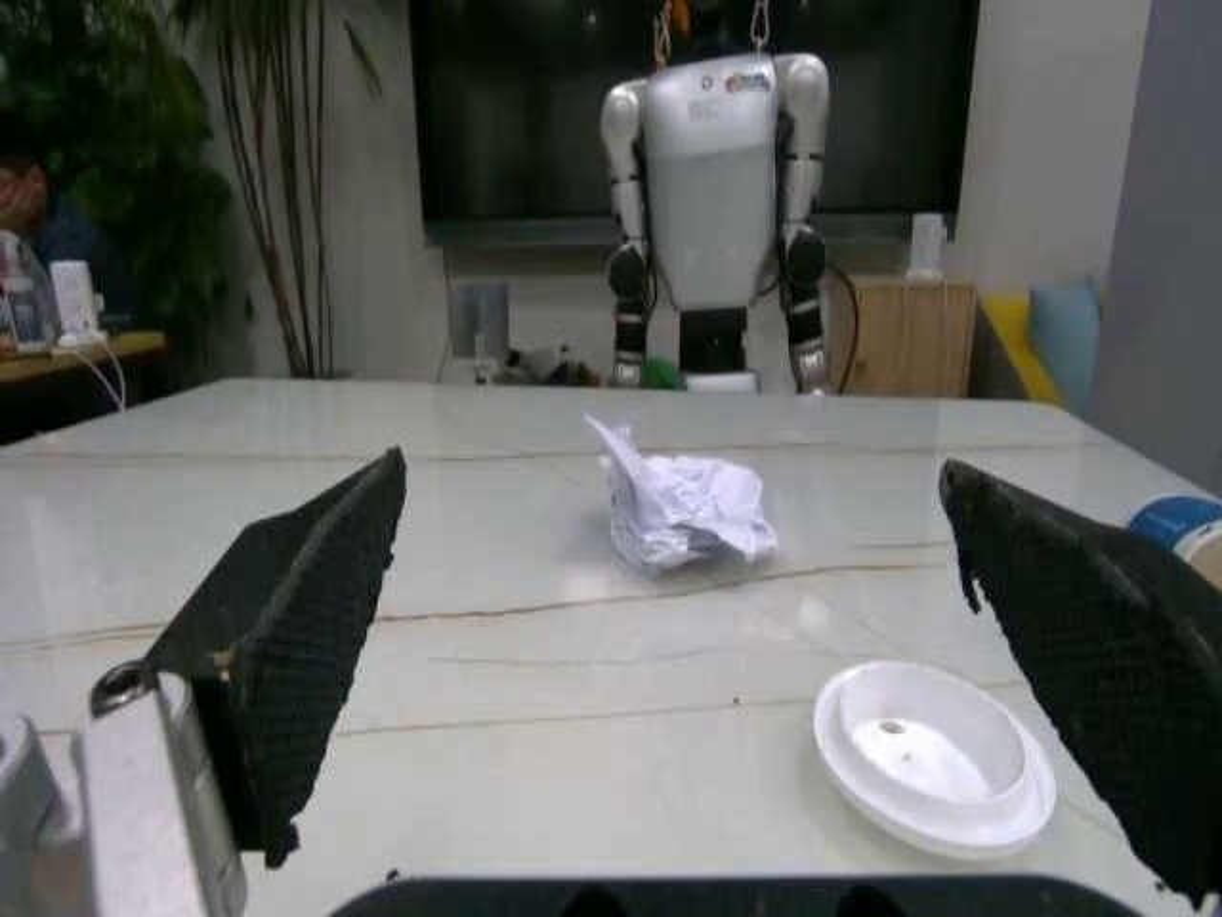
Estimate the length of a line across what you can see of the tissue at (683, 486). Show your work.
Physical span: about 11.5 cm
Edges: (609, 503), (752, 472)
Span in pixels = sqrt((752 - 609)^2 + (503 - 472)^2) = 146 px
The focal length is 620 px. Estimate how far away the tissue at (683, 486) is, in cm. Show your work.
Distance = focal length * physical span / span in pixels = 620 * 11.5 / 146 = 48.8 cm
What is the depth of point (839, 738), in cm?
27.1
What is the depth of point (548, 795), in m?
0.266
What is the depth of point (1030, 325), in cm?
190.2
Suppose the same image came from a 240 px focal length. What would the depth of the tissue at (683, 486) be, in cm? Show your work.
Distance = focal length * physical span / span in pixels = 240 * 11.5 / 146 = 18.9 cm
